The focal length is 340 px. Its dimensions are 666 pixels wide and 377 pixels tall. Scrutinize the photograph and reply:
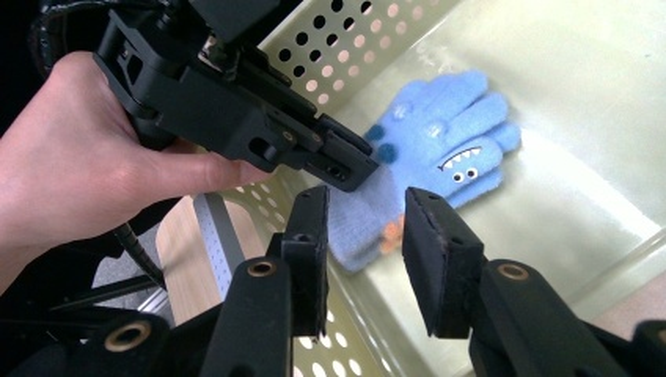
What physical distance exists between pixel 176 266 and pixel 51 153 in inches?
7.39

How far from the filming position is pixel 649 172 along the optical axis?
15.5 cm

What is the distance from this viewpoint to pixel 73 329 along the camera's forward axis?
36.65 inches

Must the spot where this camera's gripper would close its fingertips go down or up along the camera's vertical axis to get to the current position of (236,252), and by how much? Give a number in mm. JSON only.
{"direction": "down", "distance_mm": 23}

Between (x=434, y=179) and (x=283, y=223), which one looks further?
(x=283, y=223)

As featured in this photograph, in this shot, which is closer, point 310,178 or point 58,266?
point 310,178

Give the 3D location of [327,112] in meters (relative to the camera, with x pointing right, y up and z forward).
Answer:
(-0.003, 0.061, 0.268)

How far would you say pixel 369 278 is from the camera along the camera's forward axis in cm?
20.6

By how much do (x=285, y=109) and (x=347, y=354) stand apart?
0.437 ft

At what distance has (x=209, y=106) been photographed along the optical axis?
12.8 cm

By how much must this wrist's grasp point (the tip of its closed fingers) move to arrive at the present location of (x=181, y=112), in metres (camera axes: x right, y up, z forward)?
(-0.066, 0.037, 0.016)

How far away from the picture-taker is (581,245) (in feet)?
0.518

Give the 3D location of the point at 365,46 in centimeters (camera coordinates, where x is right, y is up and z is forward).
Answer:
(2.4, 10.3, 24.4)

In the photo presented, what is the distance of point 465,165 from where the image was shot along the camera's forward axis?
0.593 feet

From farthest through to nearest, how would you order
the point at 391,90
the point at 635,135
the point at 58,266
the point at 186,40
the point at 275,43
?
1. the point at 58,266
2. the point at 391,90
3. the point at 275,43
4. the point at 635,135
5. the point at 186,40

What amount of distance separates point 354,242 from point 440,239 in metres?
0.118

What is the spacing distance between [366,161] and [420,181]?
0.031 meters

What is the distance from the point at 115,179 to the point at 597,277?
21.2 cm

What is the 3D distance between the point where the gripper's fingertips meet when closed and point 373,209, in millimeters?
79

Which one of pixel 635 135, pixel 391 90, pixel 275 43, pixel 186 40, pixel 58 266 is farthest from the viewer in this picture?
pixel 58 266

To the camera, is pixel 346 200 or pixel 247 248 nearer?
pixel 346 200

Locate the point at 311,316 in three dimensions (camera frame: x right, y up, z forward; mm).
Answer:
(-4, -26, 71)

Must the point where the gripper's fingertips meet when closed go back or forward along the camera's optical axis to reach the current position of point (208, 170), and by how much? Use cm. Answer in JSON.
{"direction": "forward", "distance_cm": 3.7}

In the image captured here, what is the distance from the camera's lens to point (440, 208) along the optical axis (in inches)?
3.42

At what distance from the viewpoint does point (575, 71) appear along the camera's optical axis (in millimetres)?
190

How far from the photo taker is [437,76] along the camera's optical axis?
223mm

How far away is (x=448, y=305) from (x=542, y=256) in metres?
0.122
